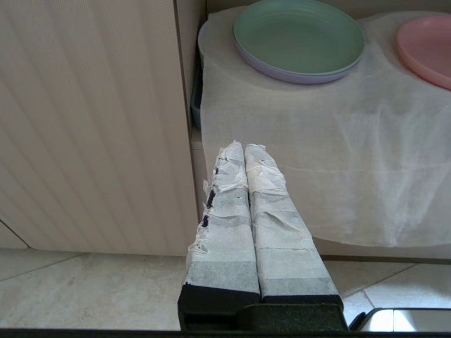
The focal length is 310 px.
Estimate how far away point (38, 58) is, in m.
0.307
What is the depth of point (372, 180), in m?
0.443
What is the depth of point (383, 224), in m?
0.500
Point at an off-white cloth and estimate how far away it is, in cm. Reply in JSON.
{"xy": [393, 148], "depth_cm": 41.0}
